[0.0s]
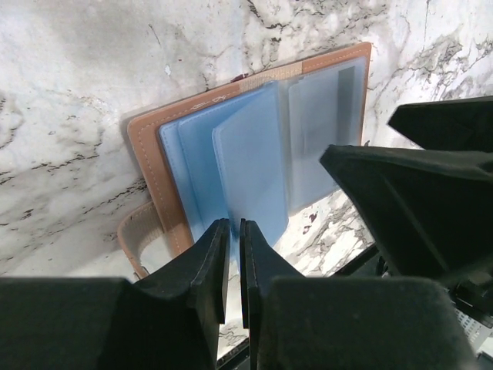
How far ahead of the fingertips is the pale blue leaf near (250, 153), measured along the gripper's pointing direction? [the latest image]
roughly 30 mm
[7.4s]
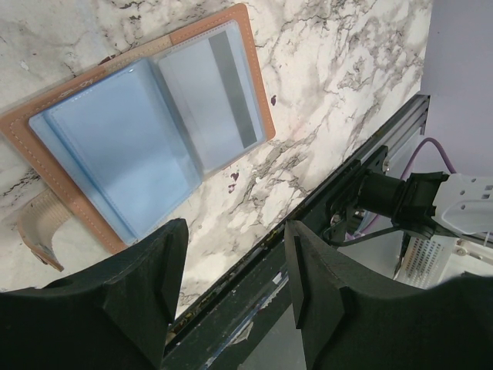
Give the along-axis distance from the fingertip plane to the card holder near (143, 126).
roughly 61 mm
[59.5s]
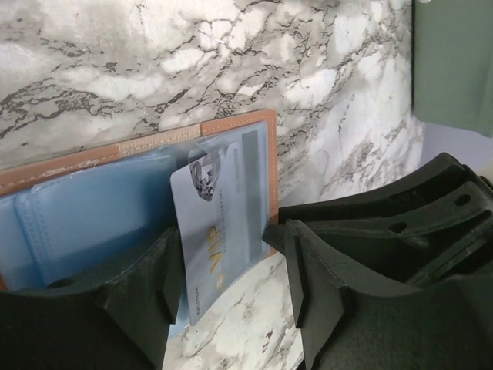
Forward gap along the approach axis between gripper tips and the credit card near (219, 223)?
roughly 9 mm
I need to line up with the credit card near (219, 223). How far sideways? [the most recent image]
left: 9 mm
